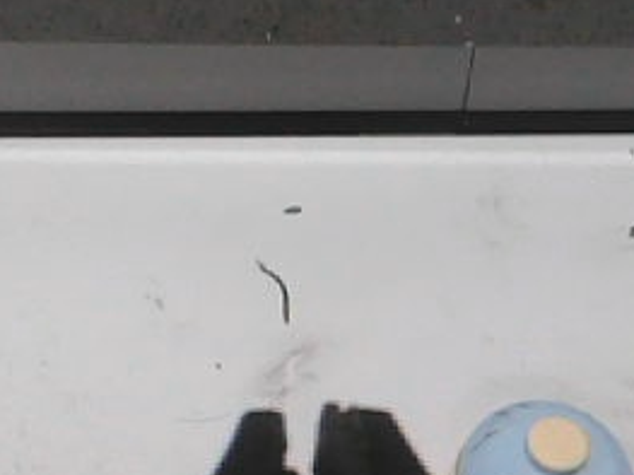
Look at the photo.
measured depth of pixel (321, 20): 48.0 centimetres.
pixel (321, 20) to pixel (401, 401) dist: 15.7 centimetres.
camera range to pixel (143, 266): 48.3 centimetres.
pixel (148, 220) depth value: 50.0 centimetres.
